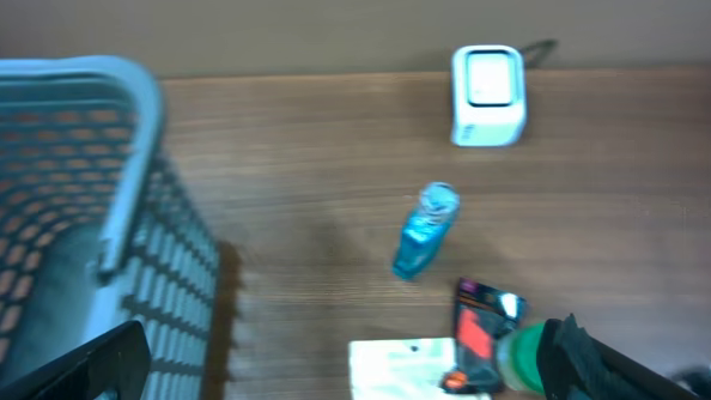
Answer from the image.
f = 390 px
Comparing the spot at (111, 247) and the spot at (563, 268), the more distant object is the spot at (563, 268).
Between the spot at (196, 352) and the spot at (500, 132), the more distant from the lens is the spot at (500, 132).
The spot at (516, 86) has a depth from the camera of 0.54 meters.
The scene depth at the spot at (679, 352) is 0.45 meters.
The image puts the spot at (528, 276) at a depth of 0.49 meters.
